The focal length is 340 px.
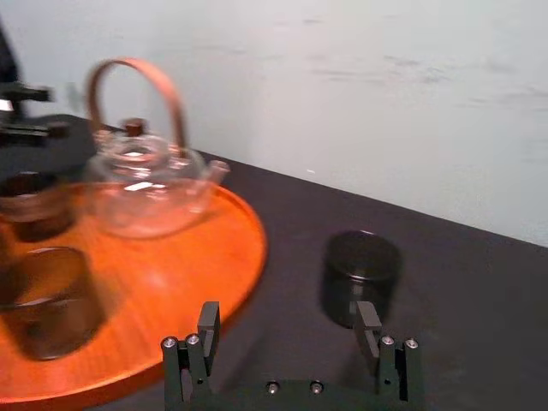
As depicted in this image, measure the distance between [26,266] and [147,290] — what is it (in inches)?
3.84

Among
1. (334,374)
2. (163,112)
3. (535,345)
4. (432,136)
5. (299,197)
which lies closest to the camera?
(334,374)

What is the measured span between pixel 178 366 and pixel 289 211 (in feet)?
1.05

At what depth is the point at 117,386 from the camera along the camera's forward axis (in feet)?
0.73

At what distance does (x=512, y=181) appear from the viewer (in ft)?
1.28

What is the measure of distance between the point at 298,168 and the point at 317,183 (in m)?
0.04

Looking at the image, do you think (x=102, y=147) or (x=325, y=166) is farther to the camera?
(x=325, y=166)

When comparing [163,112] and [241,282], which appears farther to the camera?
[163,112]

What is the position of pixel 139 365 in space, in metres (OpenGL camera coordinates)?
(-0.101, -0.115, -0.248)

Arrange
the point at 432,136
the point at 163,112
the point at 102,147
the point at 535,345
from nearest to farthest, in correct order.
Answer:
the point at 535,345
the point at 102,147
the point at 432,136
the point at 163,112

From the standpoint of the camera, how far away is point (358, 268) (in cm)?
32.2

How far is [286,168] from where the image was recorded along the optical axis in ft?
1.82

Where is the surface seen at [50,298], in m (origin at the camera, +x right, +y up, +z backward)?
(-0.155, -0.061, -0.230)

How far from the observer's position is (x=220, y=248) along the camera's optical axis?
1.222 ft

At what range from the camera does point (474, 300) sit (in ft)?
1.03

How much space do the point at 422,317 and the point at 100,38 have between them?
75.5cm

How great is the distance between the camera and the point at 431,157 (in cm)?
42.7

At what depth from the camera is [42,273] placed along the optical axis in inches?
10.93

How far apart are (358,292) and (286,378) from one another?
0.08 meters

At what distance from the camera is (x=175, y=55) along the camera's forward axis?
584 mm

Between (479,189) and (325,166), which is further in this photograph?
(325,166)

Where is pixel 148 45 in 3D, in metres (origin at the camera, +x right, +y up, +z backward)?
(-0.232, 0.301, -0.610)

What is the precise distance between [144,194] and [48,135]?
141mm
